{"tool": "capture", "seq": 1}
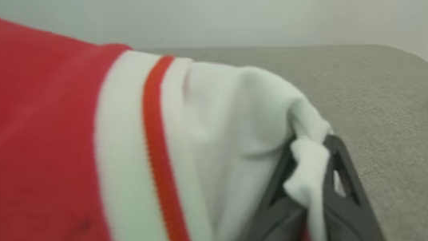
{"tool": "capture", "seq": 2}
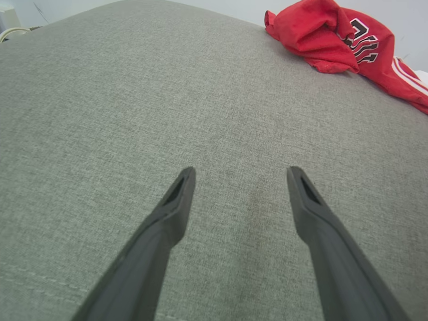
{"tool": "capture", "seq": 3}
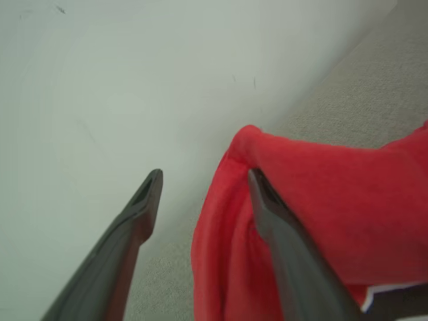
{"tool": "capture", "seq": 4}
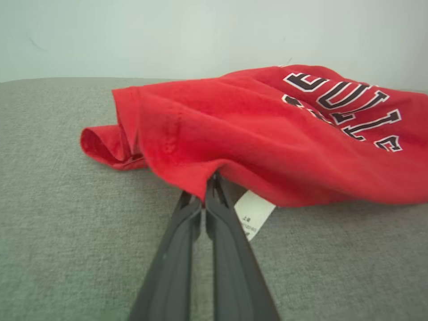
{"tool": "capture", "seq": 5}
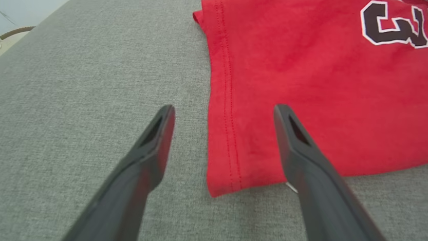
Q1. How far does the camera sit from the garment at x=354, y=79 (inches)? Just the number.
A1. 7.3

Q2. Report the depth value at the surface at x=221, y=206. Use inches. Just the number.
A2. 5.8

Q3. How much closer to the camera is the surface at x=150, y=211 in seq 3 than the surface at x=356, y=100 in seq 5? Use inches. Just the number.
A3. 3.7

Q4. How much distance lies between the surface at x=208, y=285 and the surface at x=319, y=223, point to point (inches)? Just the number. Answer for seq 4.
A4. 3.4

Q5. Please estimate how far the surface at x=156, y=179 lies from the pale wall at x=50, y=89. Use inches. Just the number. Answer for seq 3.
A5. 8.3

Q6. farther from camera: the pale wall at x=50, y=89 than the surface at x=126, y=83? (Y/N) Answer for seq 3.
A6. N

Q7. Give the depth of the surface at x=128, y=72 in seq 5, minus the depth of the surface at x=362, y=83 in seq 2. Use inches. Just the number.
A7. -1.9

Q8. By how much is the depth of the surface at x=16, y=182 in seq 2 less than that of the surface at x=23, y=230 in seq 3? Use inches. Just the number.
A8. 3.9

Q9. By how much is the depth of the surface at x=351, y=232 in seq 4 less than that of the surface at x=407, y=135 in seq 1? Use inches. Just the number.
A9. 5.1

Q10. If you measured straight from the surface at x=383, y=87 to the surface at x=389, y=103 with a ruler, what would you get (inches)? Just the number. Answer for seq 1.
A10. 1.5

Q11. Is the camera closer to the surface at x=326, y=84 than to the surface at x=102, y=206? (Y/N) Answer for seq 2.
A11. N

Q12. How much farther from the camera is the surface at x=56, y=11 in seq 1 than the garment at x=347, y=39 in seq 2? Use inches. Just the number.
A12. 5.9

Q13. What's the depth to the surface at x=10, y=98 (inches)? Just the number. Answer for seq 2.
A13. 7.1

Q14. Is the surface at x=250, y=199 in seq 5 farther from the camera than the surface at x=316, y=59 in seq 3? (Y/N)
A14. N

